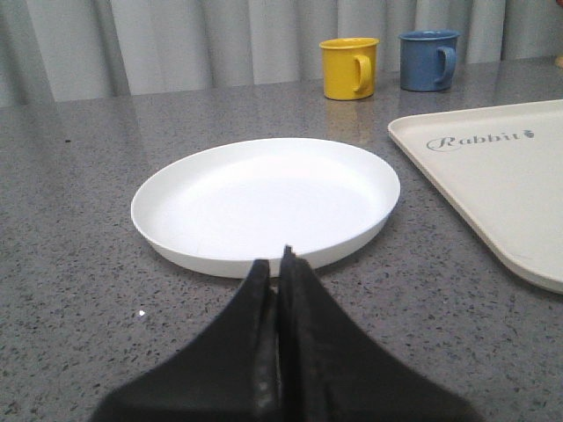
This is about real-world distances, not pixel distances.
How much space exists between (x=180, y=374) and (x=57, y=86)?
0.735 metres

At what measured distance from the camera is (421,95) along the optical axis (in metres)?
0.562

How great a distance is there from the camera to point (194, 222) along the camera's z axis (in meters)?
0.304

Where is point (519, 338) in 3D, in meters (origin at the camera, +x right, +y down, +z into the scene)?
(0.103, 0.064, 0.189)

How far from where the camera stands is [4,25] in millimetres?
663

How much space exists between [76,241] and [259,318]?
0.831ft

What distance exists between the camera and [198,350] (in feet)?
0.239

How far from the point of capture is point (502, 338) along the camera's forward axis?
0.624ft

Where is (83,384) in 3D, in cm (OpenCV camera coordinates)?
(-8.5, 8.3, 18.7)

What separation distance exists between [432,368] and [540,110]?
360mm

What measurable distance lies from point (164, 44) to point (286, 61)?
19.1 cm

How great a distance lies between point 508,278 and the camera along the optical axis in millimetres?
225

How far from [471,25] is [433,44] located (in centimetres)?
20.2

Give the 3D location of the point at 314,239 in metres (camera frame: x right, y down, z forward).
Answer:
(0.020, 0.030, 0.270)

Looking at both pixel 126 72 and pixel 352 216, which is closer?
pixel 352 216

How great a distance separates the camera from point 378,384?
0.209 feet

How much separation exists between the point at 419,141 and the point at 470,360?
0.260m

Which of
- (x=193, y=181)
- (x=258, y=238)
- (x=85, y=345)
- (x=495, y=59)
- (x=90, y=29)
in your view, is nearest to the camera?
(x=85, y=345)

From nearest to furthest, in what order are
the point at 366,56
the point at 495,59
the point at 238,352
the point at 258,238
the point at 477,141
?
the point at 238,352 < the point at 258,238 < the point at 477,141 < the point at 366,56 < the point at 495,59

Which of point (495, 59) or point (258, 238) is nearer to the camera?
point (258, 238)

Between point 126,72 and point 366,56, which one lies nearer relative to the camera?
point 366,56

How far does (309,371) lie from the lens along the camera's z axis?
72 millimetres

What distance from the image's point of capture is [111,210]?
33.9cm
